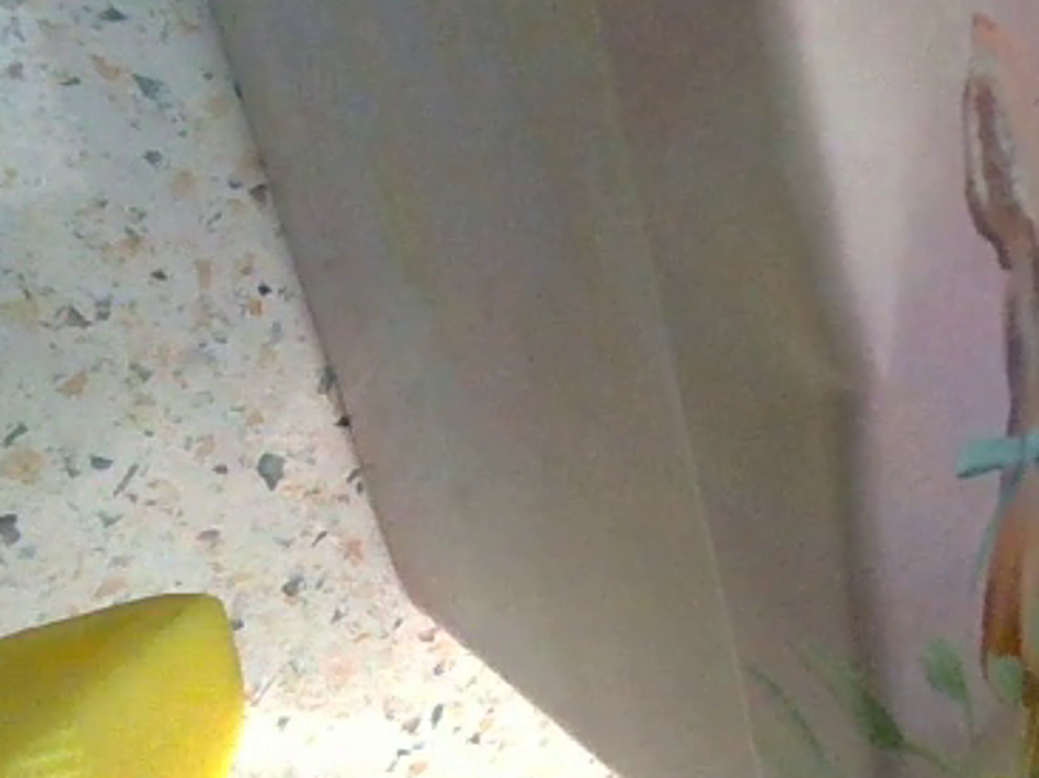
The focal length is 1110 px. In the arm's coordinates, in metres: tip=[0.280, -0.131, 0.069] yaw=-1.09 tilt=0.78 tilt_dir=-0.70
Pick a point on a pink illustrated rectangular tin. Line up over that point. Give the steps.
Pink illustrated rectangular tin: at (887, 140)
Spot straight below the gripper: (673, 657)
Gap right in the image ≈ -0.006 m, ignoring height (the point only appears right of the landing spot because of the viewpoint)
Gap up in the image ≈ 0.046 m
Image right, in the arm's axes = (cos(yaw), sin(yaw)) = (cos(-1.09), sin(-1.09)) = (0.462, -0.887)
Image up, in the arm's axes = (-sin(yaw), cos(yaw)) = (0.887, 0.462)
Move = gap right × image right + gap up × image up = -0.006 × (0.462, -0.887) + 0.046 × (0.887, 0.462) = (0.038, 0.027) m
New position = tip + move = (0.280, -0.131) + (0.038, 0.027) = (0.318, -0.104) m
Distance to move = √(0.038² + 0.027²) = 0.047 m
Lined up already (within 0.02 m)? 0.047 ≥ 0.02, so no
